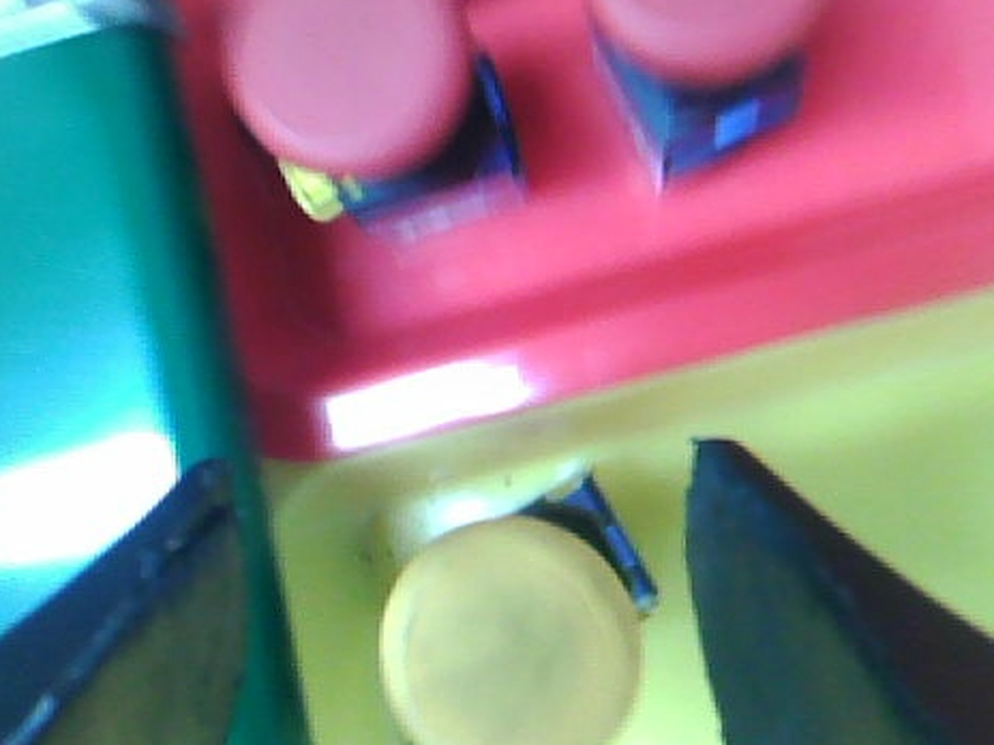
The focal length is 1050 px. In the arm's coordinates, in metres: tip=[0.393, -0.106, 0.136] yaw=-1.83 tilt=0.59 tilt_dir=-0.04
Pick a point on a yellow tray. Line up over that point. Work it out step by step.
Yellow tray: pixel (967, 431)
Where the gripper would land: (521, 518)
Gap right in the image ≈ 0.086 m
Gap up in the image ≈ 0.014 m
Image right, in the arm's axes = (cos(yaw), sin(yaw)) = (cos(-1.83), sin(-1.83)) = (-0.256, -0.967)
Image up, in the arm's axes = (-sin(yaw), cos(yaw)) = (0.967, -0.256)
Move = gap right × image right + gap up × image up = 0.086 × (-0.256, -0.967) + 0.014 × (0.967, -0.256) = (-0.008, -0.087) m
Goal = tip + move = (0.393, -0.106) + (-0.008, -0.087) = (0.385, -0.193) m
Length of the move = √((-0.008)² + (-0.087)²) = 0.087 m
Lined up before moving (within 0.02 m)? 0.087 ≥ 0.02, so no
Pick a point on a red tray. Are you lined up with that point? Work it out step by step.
Red tray: pixel (962, 150)
Where the gripper would land: (521, 518)
Gap right in the image ≈ 0.090 m
Gap up in the image ≈ 0.073 m
Image right, in the arm's axes = (cos(yaw), sin(yaw)) = (cos(-1.83), sin(-1.83)) = (-0.256, -0.967)
Image up, in the arm's axes = (-sin(yaw), cos(yaw)) = (0.967, -0.256)
Move = gap right × image right + gap up × image up = 0.090 × (-0.256, -0.967) + 0.073 × (0.967, -0.256) = (0.048, -0.106) m
Goal = tip + move = (0.393, -0.106) + (0.048, -0.106) = (0.441, -0.212) m
Length of the move = √(0.048² + (-0.106)²) = 0.116 m
Lined up (within 0.02 m)? 0.116 ≥ 0.02, so no
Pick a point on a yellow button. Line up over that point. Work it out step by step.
Yellow button: pixel (510, 634)
Where the gripper would land: (521, 518)
Gap right in the image ≈ -0.002 m
Gap up in the image ≈ -0.016 m
Image right, in the arm's axes = (cos(yaw), sin(yaw)) = (cos(-1.83), sin(-1.83)) = (-0.256, -0.967)
Image up, in the arm's axes = (-sin(yaw), cos(yaw)) = (0.967, -0.256)
Move = gap right × image right + gap up × image up = -0.002 × (-0.256, -0.967) + (-0.016) × (0.967, -0.256) = (-0.015, 0.006) m
Goal = tip + move = (0.393, -0.106) + (-0.015, 0.006) = (0.378, -0.100) m
Length of the move = √((-0.015)² + 0.006²) = 0.016 m
Lined up before moving (within 0.02 m)? 0.016 < 0.02, so yes
